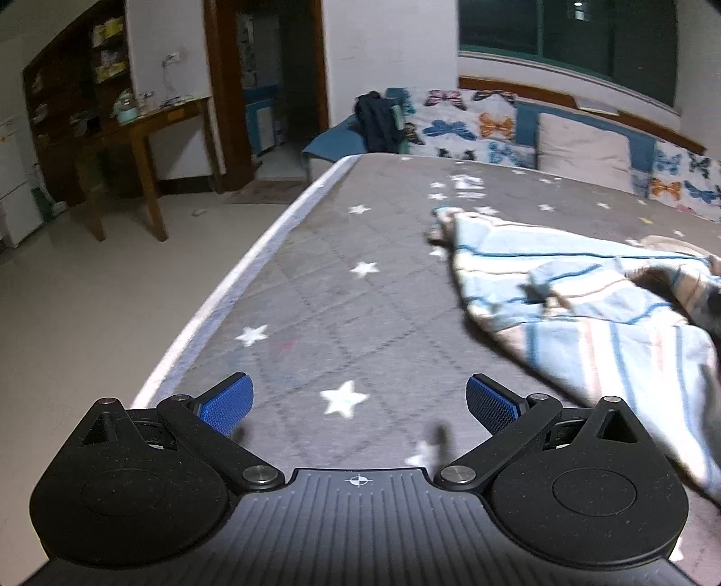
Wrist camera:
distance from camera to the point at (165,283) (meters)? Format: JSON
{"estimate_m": 1.464}
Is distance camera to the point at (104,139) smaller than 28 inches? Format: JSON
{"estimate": false}
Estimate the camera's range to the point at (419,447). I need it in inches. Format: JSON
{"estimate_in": 6.4}
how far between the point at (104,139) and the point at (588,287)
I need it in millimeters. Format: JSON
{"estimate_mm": 2241}
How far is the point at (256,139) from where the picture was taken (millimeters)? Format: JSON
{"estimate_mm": 2823}
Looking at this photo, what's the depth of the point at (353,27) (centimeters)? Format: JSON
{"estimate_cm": 147.8}
